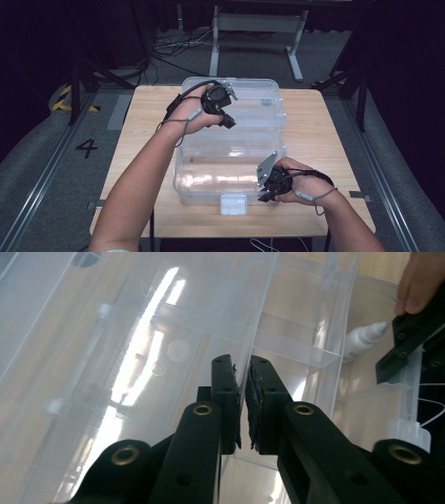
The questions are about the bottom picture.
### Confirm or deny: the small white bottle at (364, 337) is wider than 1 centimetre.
Yes.

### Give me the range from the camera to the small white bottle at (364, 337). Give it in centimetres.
25.5 centimetres, roughly.

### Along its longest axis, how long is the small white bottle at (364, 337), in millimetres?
58 millimetres, roughly.

